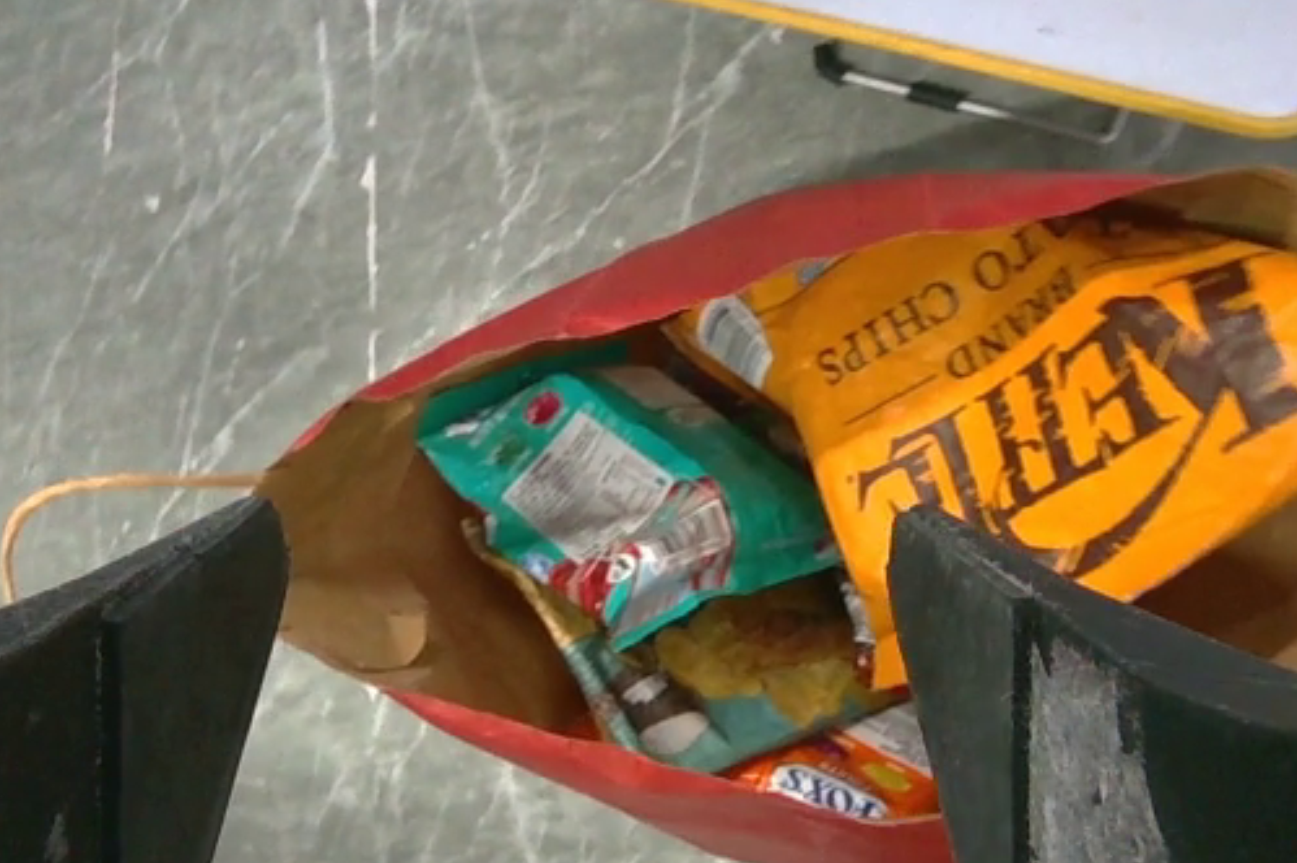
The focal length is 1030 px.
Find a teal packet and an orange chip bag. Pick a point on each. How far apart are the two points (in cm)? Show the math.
Teal packet: at (609, 479), depth ≈ 40.6 cm
Orange chip bag: at (1105, 388), depth ≈ 27.5 cm
Offset across the image ≈ 14.1 cm
Depth offset = 40.6 - 27.5 = 13.1 cm
Distance = sqrt(offset across the image^2 + depth offset^2) = sqrt(14.1^2 + 13.1^2) = 19.2 cm
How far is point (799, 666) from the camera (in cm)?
39.9
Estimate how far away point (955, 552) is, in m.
0.122
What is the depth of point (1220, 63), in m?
0.358
